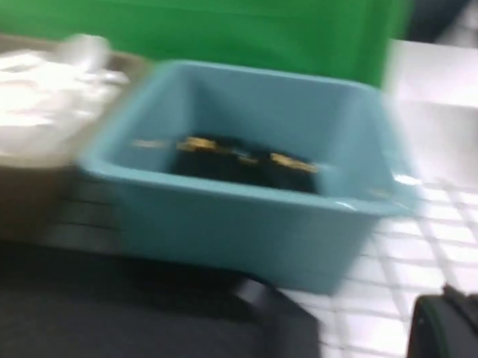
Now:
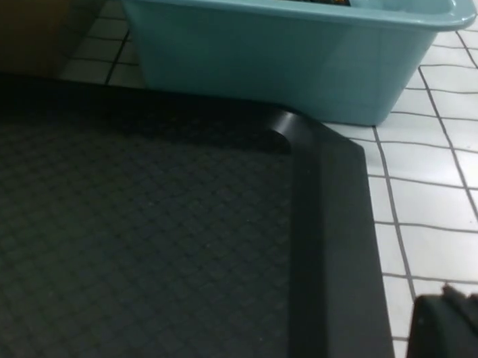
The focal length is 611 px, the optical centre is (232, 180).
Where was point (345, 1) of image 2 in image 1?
[309, 173]
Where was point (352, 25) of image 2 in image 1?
[313, 211]
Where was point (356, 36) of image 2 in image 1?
[312, 219]
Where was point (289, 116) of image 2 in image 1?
[253, 285]
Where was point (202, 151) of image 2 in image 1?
[171, 318]
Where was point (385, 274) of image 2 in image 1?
out of view
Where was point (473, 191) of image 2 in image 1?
out of view
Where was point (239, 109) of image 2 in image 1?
[208, 277]
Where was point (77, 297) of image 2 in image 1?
out of view
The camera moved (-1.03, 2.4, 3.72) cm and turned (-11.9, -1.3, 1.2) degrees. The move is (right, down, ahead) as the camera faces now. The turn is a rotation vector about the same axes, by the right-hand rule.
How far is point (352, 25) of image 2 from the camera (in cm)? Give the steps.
Same point in image 1: (313, 211)
Lens distortion: small
Without the rotation = (313, 211) rotated by (11.9, 1.3, -1.2) degrees = (328, 81)
Disparity in y = 81 − 25 = 56 px
Pixels from centre = 81 − 180 = -99 px
Depth = (focal length × move down − pixels from centre × move ahead) / disparity = (611 × 2.4 − (-99) × 3.72) / 56 = (1466.4 − (-368.28)) / 56 = 1834.68 / 56 = 32.8 cm
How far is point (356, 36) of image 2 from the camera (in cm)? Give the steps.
Same point in image 1: (312, 219)
Lens distortion: small
Without the rotation = (312, 219) rotated by (11.9, 1.3, -1.2) degrees = (326, 89)
Disparity in y = 89 − 36 = 53 px
Pixels from centre = 89 − 180 = -91 px
Depth = (focal length × move down − pixels from centre × move ahead) / disparity = (611 × 2.4 − (-91) × 3.72) / 53 = (1466.4 − (-338.52)) / 53 = 1804.92 / 53 = 34.1 cm
